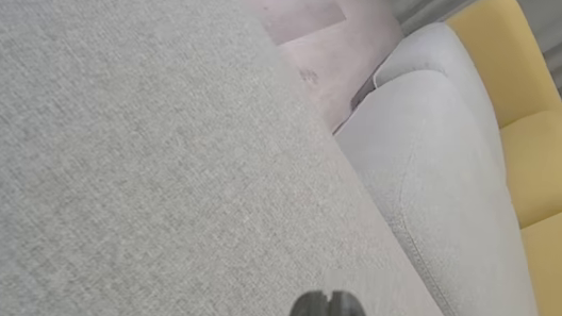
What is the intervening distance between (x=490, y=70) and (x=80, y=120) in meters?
2.702

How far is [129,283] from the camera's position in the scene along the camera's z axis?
0.577 ft

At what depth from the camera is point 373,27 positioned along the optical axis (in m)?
2.742

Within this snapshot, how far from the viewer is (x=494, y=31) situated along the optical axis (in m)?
2.595

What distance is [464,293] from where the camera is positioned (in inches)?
25.11

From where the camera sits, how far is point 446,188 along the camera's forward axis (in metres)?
0.770

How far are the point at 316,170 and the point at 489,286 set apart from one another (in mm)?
481

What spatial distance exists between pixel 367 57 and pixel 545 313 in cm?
148.2

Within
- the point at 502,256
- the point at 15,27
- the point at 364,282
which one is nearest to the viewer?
the point at 15,27

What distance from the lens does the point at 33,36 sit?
203 mm

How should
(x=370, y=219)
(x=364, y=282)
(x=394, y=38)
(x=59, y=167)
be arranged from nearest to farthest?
(x=59, y=167) < (x=364, y=282) < (x=370, y=219) < (x=394, y=38)

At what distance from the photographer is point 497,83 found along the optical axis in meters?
2.618

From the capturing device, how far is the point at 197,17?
0.321 metres

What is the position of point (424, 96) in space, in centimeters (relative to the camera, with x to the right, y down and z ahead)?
(32.0, -13.6, 118.9)

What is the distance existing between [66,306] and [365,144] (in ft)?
2.480

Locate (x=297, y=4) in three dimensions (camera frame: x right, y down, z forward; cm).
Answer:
(5.9, -49.4, 184.2)

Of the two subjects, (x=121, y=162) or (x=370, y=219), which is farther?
(x=370, y=219)

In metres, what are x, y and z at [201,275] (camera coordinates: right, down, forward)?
(-0.032, 0.046, 0.204)

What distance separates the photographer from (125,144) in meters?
0.211

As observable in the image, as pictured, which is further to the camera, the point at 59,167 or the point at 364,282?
the point at 364,282

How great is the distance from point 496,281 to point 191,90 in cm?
64.5

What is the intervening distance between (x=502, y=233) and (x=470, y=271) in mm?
366

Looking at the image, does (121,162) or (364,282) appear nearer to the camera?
(121,162)
